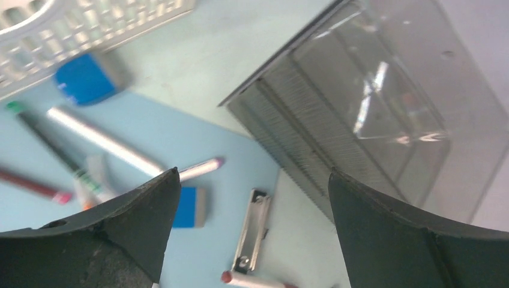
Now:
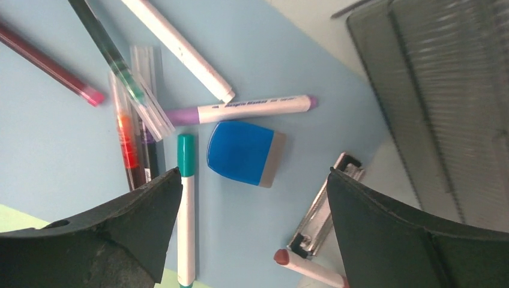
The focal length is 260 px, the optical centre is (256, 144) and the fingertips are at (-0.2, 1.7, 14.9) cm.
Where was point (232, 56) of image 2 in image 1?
[159, 147]
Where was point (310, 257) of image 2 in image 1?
[250, 272]
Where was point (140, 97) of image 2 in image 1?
[98, 189]
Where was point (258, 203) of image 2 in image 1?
[198, 241]
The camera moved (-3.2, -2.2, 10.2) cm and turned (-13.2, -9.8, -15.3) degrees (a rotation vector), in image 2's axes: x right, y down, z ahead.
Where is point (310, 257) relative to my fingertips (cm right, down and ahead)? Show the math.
In image 1: (250, 272)
Lens distortion: small
Without the rotation = (250, 272) rotated by (13.2, 9.8, 15.3) degrees = (270, 205)
Disparity in y = 205 - 257 = -52 px
Pixels from centre = 205 - 144 = 61 px
Depth = (focal length × move down - pixels from centre × move ahead) / disparity = (260 × (-2.2) - 61 × 10.2) / (-52) = (-572 - 622.2) / (-52) = -1194.2 / (-52) = 23.0 cm
Right of the camera = (x - centre x) × depth / focal length = (310 - 256) × 23.0 / 260 = 4.8 cm
Down from the camera = (y - centre y) × depth / focal length = (257 - 144) × 23.0 / 260 = 10.0 cm
Offset = (right, down, depth) - fingertips = (4.8, 10.0, 23.0) - (-0.2, 1.7, 14.9) = (5.0, 8.3, 8.1) cm
Between the fingers? no
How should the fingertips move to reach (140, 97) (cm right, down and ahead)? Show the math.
In image 1: (98, 189)
Lens distortion: small, but the parallax is too slight for a reliable depth
Depth by eye ≈ 16.6 cm
Right of the camera = (x - centre x) × depth / focal length = (140 - 256) × 16.6 / 260 = -7.4 cm
Down from the camera = (y - centre y) × depth / focal length = (97 - 144) × 16.6 / 260 = -3.0 cm
Offset = (right, down, depth) - fingertips = (-7.4, -3.0, 16.6) - (-0.2, 1.7, 14.9) = (-7.2, -4.7, 1.7) cm
Between the fingers? no
